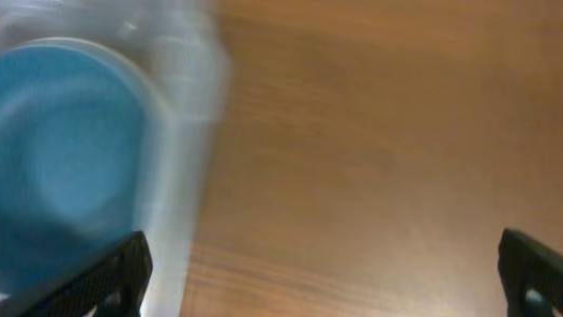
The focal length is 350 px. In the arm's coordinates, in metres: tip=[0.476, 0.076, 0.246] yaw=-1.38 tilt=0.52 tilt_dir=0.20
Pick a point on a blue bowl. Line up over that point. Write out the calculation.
Blue bowl: pixel (64, 112)
Spot straight below the gripper: (319, 182)
Error right in the image: about -0.238 m
Error up in the image: about 0.065 m
Image right, in the arm's axes = (cos(yaw), sin(yaw)) = (cos(-1.38), sin(-1.38)) = (0.190, -0.982)
Image up, in the arm's axes = (-sin(yaw), cos(yaw)) = (0.982, 0.190)
Move = error right * image right + error up * image up = -0.238 * (0.190, -0.982) + 0.065 * (0.982, 0.190) = (0.019, 0.246) m
New position = tip + move = (0.476, 0.076) + (0.019, 0.246) = (0.495, 0.322) m
Distance to move = sqrt(0.019^2 + 0.246^2) = 0.247 m
Lined up before the move (within 0.02 m)? 0.247 >= 0.02, so no
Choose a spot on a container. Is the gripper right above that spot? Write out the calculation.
Container: pixel (125, 5)
Spot straight below the gripper: (319, 182)
Error right in the image: about -0.203 m
Error up in the image: about 0.183 m
Image right, in the arm's axes = (cos(yaw), sin(yaw)) = (cos(-1.38), sin(-1.38)) = (0.190, -0.982)
Image up, in the arm's axes = (-sin(yaw), cos(yaw)) = (0.982, 0.190)
Move = error right * image right + error up * image up = -0.203 * (0.190, -0.982) + 0.183 * (0.982, 0.190) = (0.141, 0.234) m
New position = tip + move = (0.476, 0.076) + (0.141, 0.234) = (0.617, 0.310) m
Distance to move = sqrt(0.141^2 + 0.234^2) = 0.273 m
Lined up (within 0.02 m)? 0.273 >= 0.02, so no
